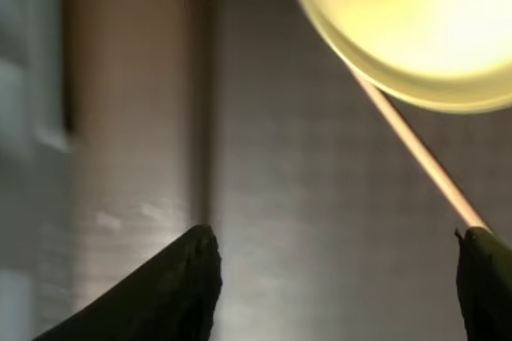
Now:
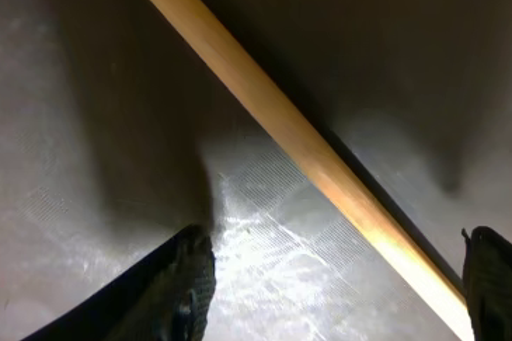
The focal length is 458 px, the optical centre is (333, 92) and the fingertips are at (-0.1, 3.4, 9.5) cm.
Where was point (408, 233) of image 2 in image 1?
[463, 194]
